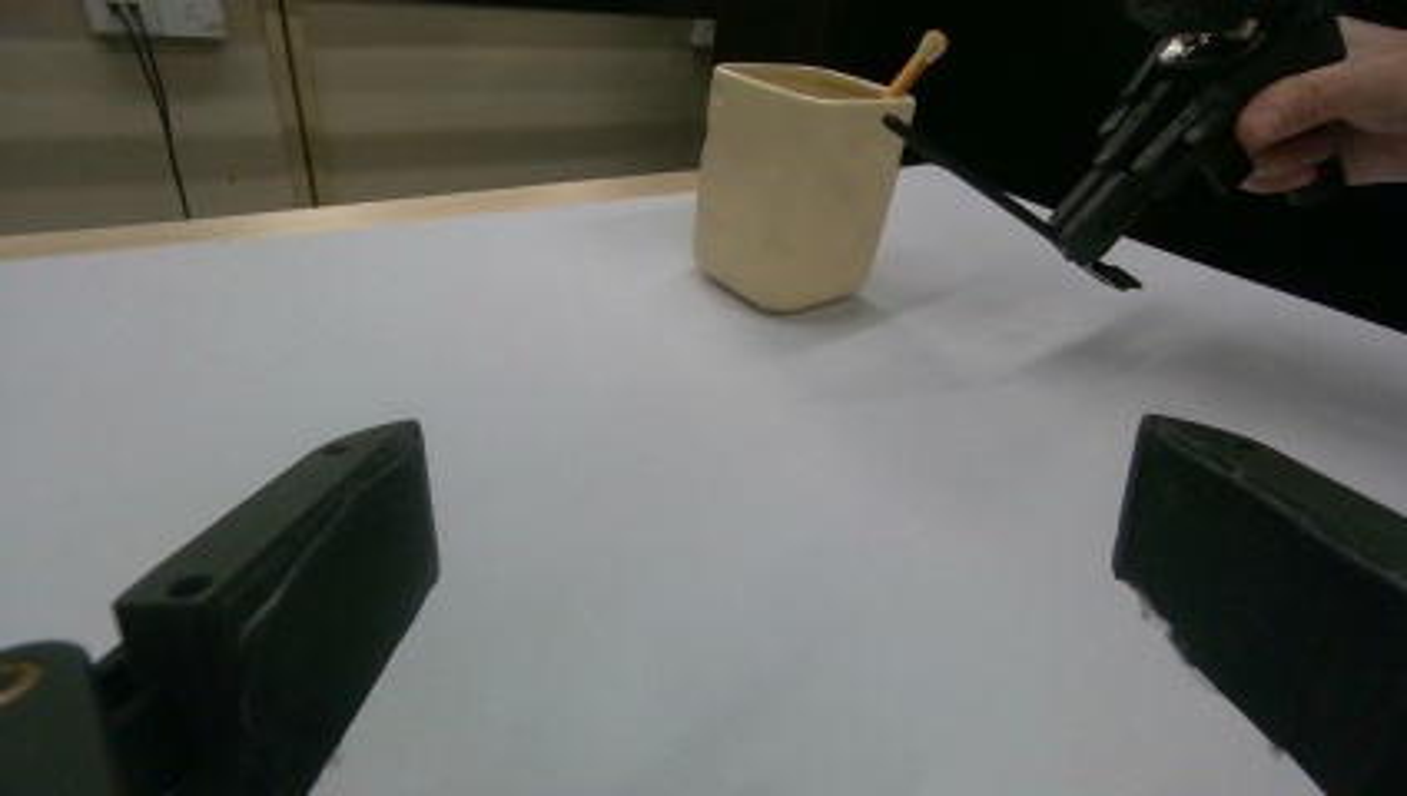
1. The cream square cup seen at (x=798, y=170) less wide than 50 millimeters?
No
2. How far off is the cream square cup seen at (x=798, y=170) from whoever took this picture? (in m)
0.335 meters
